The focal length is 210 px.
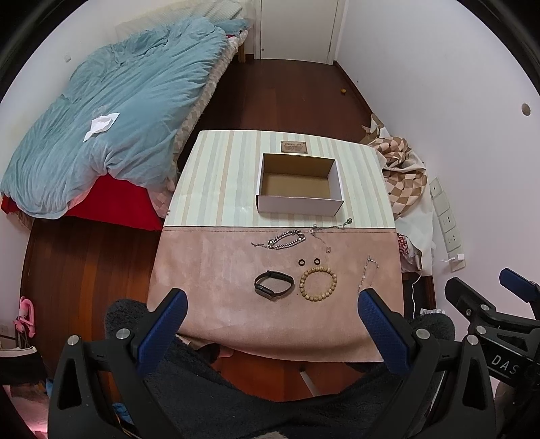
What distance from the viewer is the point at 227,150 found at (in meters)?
0.549

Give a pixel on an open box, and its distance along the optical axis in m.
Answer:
[299,204], 0.433 m

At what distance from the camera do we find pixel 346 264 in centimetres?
42.6

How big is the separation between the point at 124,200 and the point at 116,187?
0.067 m

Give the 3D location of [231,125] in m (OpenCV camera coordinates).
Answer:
(-0.269, -0.697, 1.246)

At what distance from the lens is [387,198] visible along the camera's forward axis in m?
0.505

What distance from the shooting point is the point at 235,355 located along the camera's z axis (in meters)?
0.705

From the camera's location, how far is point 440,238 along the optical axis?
0.725 metres

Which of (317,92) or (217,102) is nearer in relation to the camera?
(217,102)

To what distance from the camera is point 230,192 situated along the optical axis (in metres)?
0.490

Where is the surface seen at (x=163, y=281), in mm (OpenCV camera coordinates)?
(-234, 113, 394)

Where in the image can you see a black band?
(274, 284)

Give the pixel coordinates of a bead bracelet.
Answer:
(318, 283)

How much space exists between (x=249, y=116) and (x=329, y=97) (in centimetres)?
75.2

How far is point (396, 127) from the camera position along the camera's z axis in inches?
40.20

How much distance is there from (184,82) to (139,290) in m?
0.893

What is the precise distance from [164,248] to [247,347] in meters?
0.281

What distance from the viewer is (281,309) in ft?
1.258

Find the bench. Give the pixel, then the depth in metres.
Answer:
(209, 257), 0.423 metres

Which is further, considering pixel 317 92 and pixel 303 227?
pixel 317 92

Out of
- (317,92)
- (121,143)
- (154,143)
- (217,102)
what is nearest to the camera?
(121,143)
